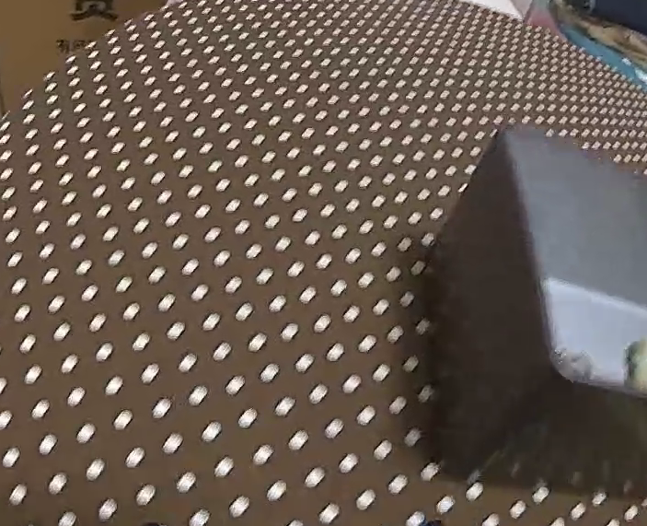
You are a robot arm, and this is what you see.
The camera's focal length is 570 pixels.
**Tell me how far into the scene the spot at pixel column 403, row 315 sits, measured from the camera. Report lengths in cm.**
20.4 centimetres

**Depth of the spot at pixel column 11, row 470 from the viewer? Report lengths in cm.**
13.7 centimetres

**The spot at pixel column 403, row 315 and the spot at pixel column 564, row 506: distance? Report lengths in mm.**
89 millimetres

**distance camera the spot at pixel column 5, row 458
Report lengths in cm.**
13.9 centimetres

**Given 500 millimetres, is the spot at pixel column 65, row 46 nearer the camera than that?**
no

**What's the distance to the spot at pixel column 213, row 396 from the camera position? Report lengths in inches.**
6.6 inches

